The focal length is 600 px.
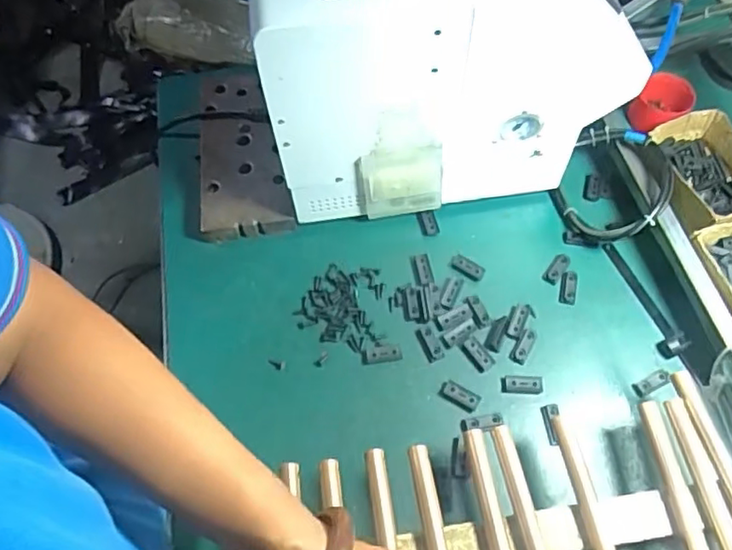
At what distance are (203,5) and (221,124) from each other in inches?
23.89

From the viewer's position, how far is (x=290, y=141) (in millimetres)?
546

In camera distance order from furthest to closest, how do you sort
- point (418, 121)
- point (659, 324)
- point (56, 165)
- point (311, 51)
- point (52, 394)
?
point (56, 165), point (659, 324), point (418, 121), point (311, 51), point (52, 394)

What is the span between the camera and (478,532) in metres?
0.50

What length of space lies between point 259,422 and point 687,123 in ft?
1.93

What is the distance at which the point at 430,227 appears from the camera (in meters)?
0.68

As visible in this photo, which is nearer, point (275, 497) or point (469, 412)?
point (275, 497)

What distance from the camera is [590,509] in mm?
489

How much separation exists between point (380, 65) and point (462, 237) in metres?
0.24

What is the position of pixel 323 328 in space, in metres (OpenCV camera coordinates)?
(-0.044, 0.054, 0.629)

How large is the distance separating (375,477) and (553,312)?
0.26 metres

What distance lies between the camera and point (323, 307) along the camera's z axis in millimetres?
640

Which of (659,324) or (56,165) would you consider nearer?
(659,324)

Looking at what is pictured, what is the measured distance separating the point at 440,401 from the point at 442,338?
0.210 feet

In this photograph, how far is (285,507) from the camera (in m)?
0.38

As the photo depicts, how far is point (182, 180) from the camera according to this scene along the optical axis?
74.1 centimetres

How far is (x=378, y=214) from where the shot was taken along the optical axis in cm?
67.9

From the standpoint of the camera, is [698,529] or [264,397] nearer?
[698,529]

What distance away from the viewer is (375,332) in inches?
24.63

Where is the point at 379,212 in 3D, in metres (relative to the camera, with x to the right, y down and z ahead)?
(0.016, -0.071, 0.675)

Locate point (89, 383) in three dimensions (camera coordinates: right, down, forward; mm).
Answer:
(-160, 62, 363)

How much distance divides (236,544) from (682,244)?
0.51 m

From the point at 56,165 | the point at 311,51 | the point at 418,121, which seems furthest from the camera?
the point at 56,165
